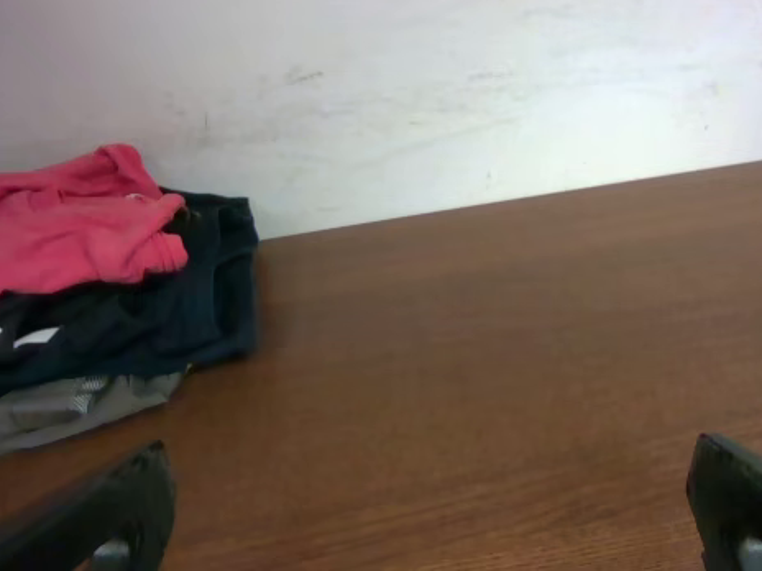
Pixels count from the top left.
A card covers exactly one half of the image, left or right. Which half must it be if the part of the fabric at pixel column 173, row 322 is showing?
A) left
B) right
B
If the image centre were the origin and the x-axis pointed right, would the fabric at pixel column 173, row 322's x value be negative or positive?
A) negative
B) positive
A
